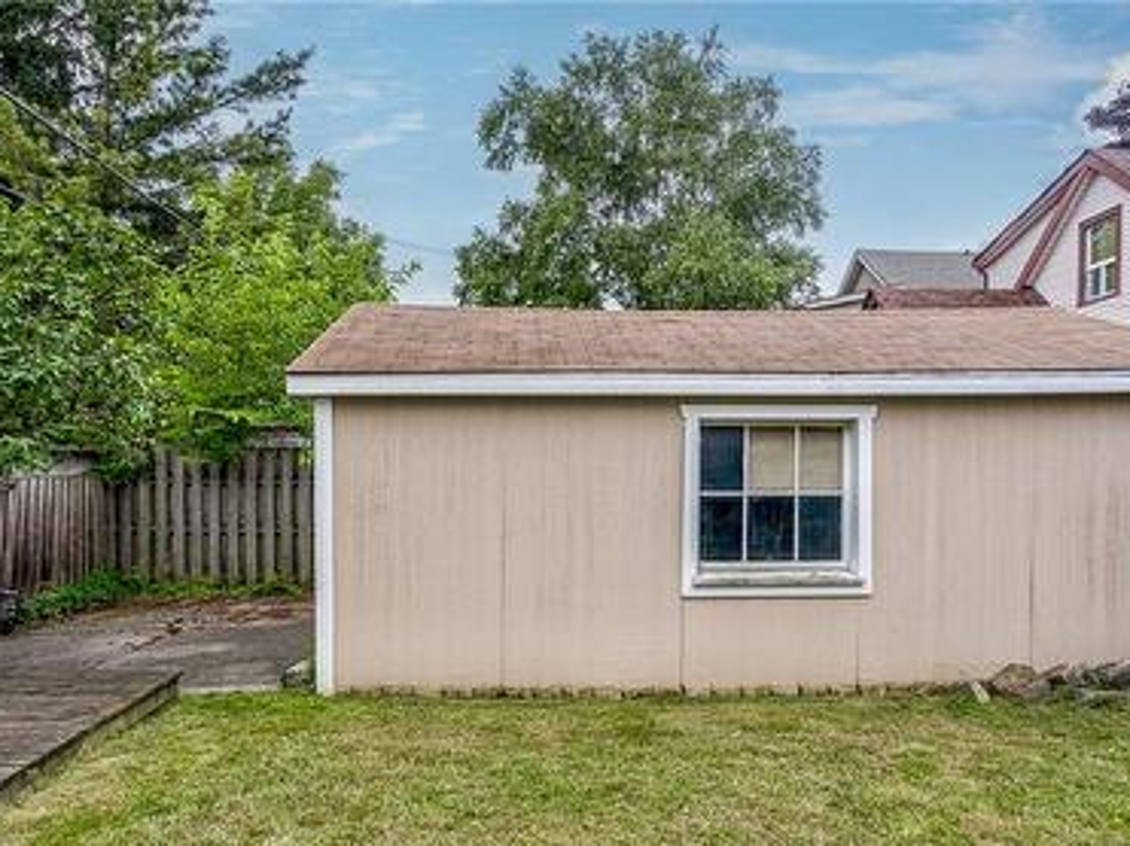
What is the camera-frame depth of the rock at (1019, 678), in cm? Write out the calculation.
Opposite edges: (985, 681), (1046, 686)
Actual size across the line of sight ≈ 40.3 cm
Size in the image = √((1046 − 985)² + (686 − 681)²) = 61 px
Focal length ≈ 940 px
Distance from the camera = focal length × actual size ÷ size in the image = 940 × 40.3 ÷ 61 = 621.0 cm
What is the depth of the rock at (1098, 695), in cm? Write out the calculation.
Opposite edges: (1073, 694), (1128, 698)
Actual size across the line of sight ≈ 34.8 cm
Size in the image = √((1128 − 1073)² + (698 − 694)²) = 55 px
Distance from the camera = focal length × actual size ÷ size in the image = 940 × 34.8 ÷ 55 = 594.8 cm
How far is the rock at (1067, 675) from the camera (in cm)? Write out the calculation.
Opposite edges: (1045, 674), (1084, 671)
Actual size across the line of sight ≈ 25.8 cm
Size in the image = √((1084 − 1045)² + (674 − 671)²) = 39 px
Distance from the camera = focal length × actual size ÷ size in the image = 940 × 25.8 ÷ 39 = 621.8 cm
